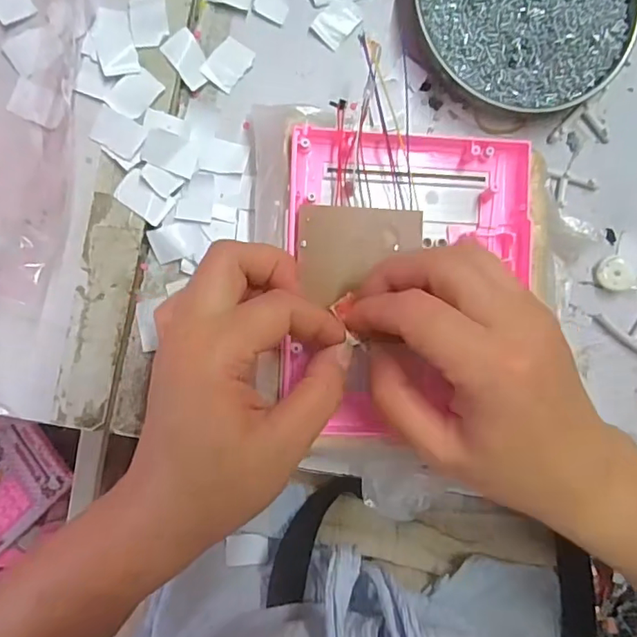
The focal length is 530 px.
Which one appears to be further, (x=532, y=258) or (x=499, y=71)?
(x=499, y=71)

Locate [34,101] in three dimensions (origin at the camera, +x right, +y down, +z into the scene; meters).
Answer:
(-0.156, -0.120, 0.297)

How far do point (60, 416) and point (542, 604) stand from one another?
357mm

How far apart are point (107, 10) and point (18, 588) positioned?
297mm

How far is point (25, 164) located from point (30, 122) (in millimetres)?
23

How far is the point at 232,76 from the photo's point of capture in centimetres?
31.4

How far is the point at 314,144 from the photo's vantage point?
28.8cm

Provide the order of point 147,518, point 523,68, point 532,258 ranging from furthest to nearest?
point 523,68 > point 532,258 > point 147,518

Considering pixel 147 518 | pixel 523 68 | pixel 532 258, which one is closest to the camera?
pixel 147 518

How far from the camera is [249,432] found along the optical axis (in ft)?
0.69

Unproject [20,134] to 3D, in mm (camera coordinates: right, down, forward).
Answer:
(-165, -102, 298)

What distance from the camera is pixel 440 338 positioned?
20.0 cm

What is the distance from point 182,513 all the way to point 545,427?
14.6cm

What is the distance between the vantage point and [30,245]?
300 millimetres

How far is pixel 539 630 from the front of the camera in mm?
378

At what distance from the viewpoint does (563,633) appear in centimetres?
38.3

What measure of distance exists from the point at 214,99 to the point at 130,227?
0.09 meters

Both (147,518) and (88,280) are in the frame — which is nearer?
(147,518)

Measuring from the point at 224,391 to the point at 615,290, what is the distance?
260 mm

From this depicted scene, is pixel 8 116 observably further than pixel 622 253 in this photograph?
No

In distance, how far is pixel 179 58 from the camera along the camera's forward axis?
304mm

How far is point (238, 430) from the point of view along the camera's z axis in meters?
0.21

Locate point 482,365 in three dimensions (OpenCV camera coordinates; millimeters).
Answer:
(62, 18, 196)
